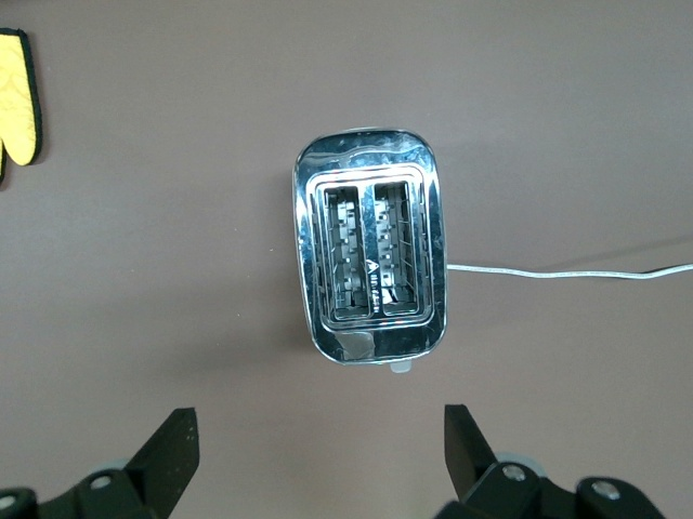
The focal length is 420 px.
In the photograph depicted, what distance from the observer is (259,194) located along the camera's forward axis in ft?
2.000

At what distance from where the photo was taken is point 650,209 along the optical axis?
611mm

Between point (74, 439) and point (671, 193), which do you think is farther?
point (74, 439)

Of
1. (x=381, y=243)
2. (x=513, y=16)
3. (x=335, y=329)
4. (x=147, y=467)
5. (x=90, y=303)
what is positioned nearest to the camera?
(x=147, y=467)

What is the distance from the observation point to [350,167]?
0.422 metres

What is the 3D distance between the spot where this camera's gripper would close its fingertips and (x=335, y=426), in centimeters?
52.6

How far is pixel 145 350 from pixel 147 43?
448mm

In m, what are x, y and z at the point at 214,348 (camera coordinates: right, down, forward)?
(-0.204, 0.133, 0.635)

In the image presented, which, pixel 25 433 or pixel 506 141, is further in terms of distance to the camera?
pixel 25 433

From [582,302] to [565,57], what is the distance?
355 millimetres

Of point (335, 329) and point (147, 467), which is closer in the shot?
point (147, 467)

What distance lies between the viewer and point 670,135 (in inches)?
23.55

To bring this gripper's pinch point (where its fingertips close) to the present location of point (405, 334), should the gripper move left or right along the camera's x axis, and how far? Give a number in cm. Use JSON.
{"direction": "right", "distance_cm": 7.0}

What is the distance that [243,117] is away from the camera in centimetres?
59.7

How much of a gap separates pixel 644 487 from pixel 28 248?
1022 millimetres

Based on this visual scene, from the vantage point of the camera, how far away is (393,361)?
0.449m

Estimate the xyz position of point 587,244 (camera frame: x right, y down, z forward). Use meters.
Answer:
(0.353, -0.024, 0.618)

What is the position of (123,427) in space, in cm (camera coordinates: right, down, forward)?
(-35.2, 26.1, 64.9)

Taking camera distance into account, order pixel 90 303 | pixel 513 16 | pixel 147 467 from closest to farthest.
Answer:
pixel 147 467 → pixel 513 16 → pixel 90 303

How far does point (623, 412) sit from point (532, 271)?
0.271 metres

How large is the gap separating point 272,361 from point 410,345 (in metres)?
0.273

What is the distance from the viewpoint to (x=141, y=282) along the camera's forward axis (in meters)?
0.623

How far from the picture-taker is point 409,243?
447 millimetres

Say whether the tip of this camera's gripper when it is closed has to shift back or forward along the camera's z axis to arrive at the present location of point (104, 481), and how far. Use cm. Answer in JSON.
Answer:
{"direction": "back", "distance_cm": 5.9}

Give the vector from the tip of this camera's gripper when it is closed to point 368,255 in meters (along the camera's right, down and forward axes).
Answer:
(0.031, -0.066, 0.275)

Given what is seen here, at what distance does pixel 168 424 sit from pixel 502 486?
12.7cm

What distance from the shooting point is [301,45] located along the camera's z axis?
58.6 centimetres
